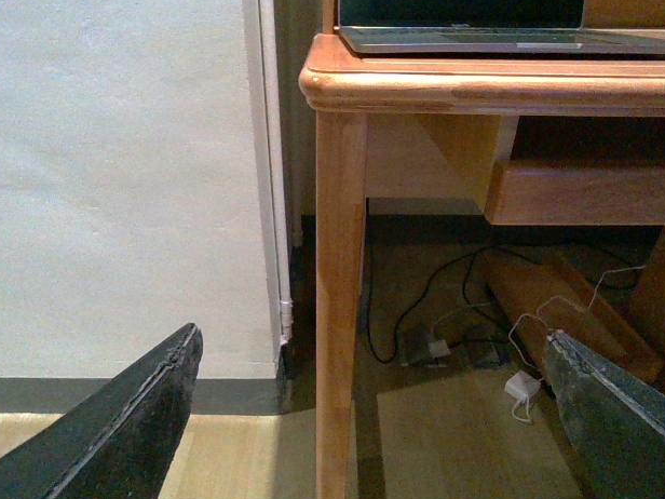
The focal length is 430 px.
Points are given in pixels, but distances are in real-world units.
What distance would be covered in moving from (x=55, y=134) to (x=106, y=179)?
0.285 feet

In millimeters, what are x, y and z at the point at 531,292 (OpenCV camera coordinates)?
(541, 116, 1161)

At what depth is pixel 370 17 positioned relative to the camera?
0.519 meters

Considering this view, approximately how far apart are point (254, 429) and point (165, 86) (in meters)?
0.682

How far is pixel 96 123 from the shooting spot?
59.9 cm

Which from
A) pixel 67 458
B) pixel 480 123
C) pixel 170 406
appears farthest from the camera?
pixel 480 123

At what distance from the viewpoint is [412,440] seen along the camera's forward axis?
2.885ft

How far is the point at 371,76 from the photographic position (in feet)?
0.909

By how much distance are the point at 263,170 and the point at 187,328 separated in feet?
1.955

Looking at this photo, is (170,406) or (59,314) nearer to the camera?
(170,406)

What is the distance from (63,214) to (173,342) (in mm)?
704

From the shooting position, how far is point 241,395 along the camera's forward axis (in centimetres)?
90.6

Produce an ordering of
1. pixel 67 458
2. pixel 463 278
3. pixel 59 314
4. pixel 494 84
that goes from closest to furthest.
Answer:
1. pixel 67 458
2. pixel 494 84
3. pixel 59 314
4. pixel 463 278

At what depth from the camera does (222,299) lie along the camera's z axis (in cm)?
77.2

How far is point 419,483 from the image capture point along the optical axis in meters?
0.800

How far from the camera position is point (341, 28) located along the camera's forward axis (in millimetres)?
496

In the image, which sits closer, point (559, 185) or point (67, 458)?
point (67, 458)

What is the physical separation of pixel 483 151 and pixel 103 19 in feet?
1.616

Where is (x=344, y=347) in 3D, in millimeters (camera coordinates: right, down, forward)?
(12, 97, 427)

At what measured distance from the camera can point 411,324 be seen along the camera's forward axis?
1191 millimetres

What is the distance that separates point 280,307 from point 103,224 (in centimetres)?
35.6

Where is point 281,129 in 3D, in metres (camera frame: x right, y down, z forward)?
(-0.085, -0.200, 0.717)

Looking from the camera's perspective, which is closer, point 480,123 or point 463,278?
point 480,123
